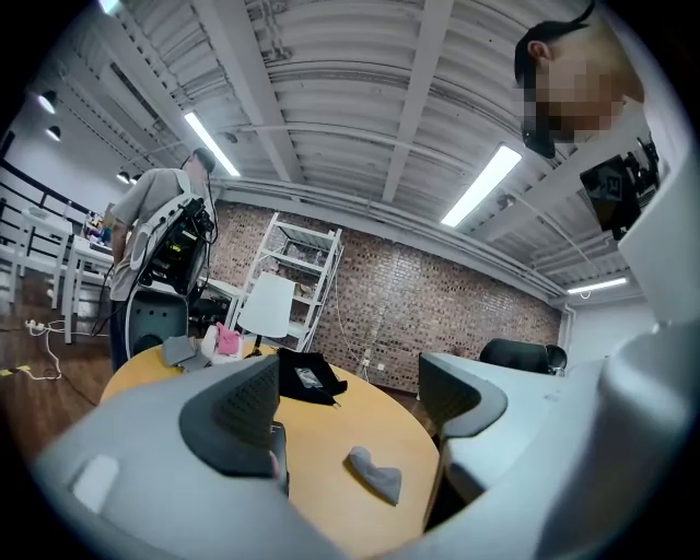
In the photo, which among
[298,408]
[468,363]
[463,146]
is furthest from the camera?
[463,146]

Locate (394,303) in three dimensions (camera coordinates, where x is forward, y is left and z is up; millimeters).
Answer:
(2545, -756, -416)

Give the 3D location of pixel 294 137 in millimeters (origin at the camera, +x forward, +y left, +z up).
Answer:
(1856, 734, 1985)

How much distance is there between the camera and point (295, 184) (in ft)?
7.836

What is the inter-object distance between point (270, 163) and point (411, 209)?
8.695 feet

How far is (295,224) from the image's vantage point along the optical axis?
2.864 metres

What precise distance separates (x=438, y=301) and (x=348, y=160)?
2.611 meters

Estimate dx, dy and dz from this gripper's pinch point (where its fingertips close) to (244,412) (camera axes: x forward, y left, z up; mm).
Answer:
(-61, 49, -2)

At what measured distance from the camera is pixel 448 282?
2587mm

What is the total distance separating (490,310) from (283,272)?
3794 millimetres

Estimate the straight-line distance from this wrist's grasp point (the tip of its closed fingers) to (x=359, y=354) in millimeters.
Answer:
2565

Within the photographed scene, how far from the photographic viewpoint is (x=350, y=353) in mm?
2404

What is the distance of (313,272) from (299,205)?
1.398 m

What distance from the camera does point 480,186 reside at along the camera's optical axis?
1.113m

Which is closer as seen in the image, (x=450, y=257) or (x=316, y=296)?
(x=316, y=296)

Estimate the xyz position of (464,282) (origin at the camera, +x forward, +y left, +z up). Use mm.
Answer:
(2580, -2098, -95)

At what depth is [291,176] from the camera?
7.682 ft

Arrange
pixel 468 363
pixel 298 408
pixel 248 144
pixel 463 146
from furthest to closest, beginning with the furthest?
pixel 248 144 > pixel 463 146 > pixel 298 408 > pixel 468 363

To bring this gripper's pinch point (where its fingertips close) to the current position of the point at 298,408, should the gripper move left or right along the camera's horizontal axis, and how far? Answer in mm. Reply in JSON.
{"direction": "left", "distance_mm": 163}

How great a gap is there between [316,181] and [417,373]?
12.269 feet

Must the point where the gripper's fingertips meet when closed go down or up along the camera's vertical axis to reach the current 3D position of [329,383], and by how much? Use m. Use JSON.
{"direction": "down", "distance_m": 0.402}

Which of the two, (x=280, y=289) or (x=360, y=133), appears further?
(x=360, y=133)

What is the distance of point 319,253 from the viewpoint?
2.144 meters

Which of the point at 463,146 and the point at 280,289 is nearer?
the point at 280,289

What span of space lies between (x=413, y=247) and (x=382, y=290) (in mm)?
947

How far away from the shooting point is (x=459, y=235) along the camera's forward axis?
7.309ft

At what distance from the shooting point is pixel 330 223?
2.839 meters
